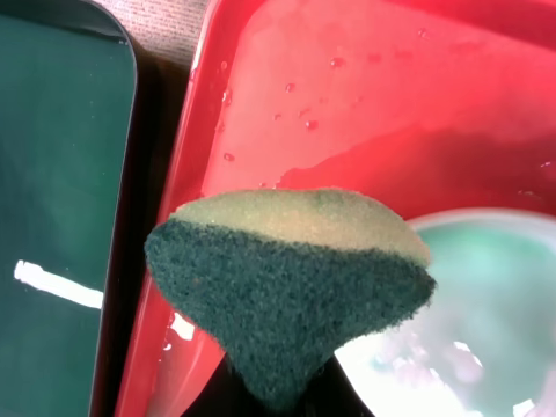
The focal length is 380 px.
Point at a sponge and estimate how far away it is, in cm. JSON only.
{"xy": [287, 268], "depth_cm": 6.3}
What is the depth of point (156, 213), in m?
0.19
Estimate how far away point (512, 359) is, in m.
0.18
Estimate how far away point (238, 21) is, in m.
0.16
